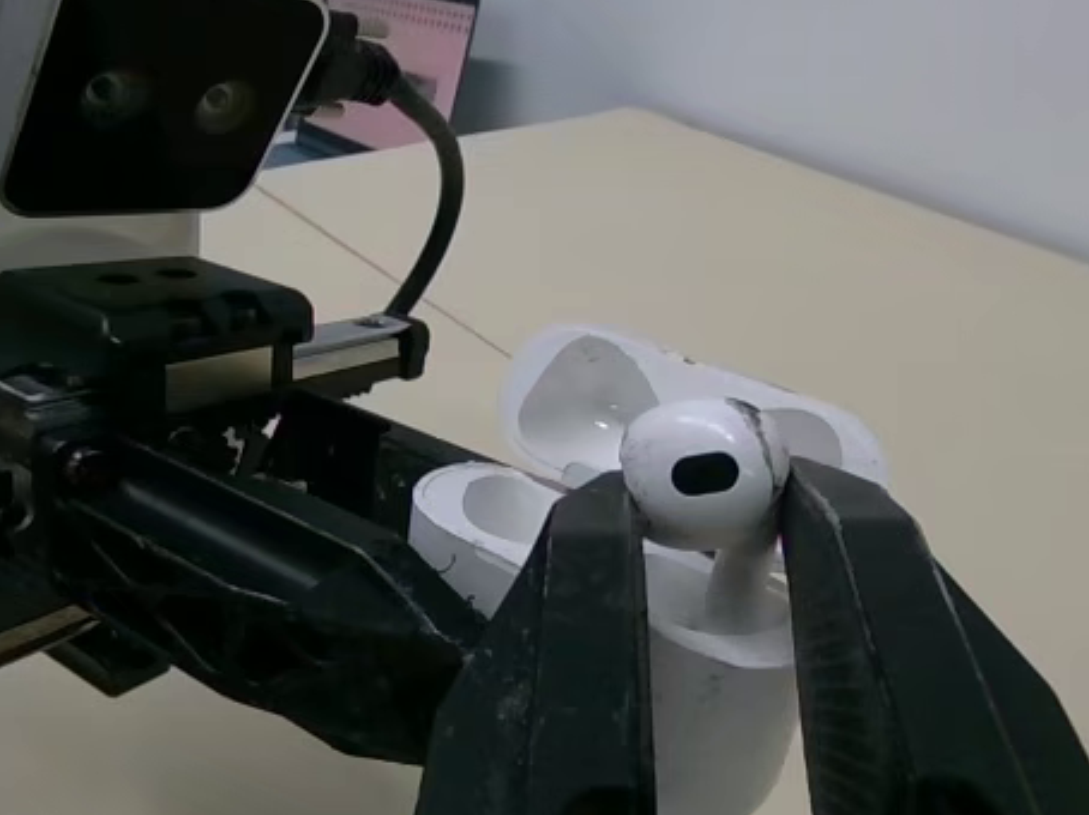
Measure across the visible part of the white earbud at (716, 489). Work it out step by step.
Actual size ≈ 2.2 cm
Endpoints: (679, 402), (759, 590)
Size in pixels = √((759 − 679)² + (590 − 402)²) = 204 px
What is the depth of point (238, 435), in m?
0.143
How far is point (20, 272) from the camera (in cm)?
13.2
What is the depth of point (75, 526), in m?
0.114
